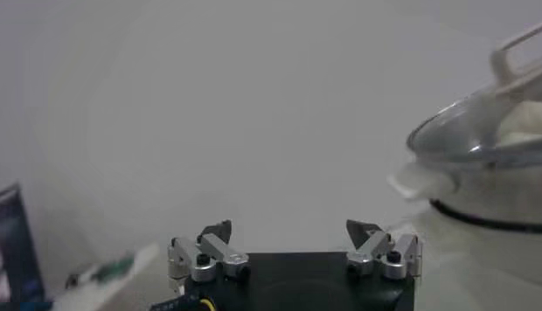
Determine whether point (25, 190) or point (454, 16) is closer to the camera. Use a full sentence. In this photo, of point (25, 190) and point (454, 16), the one closer to the camera is point (454, 16).
Determine whether point (518, 300) or point (114, 43) is closer to the camera. Use a full sentence. In this photo, of point (518, 300) and point (114, 43), the one closer to the camera is point (518, 300).
what is distance between point (25, 24) and point (76, 209)
Tell me briefly. From point (25, 24) to point (76, 209) it is 44.5 cm.
Between point (25, 190) and point (454, 16), what's the distance? Use a full sentence. In the real scene, point (25, 190) and point (454, 16) are separated by 105.6 cm, point to point.
How far from the camera would you say point (74, 213) is? Tell me briefly. The depth at point (74, 213) is 71.9 cm.
For this image, determine the depth of point (76, 209). Tell me briefly. Measured from the camera, point (76, 209) is 71.7 cm away.
If you stretched a string from point (74, 213) straight to point (518, 300), how long would it be? Use a full sentence. Measured point to point, point (74, 213) and point (518, 300) are 85.4 cm apart.
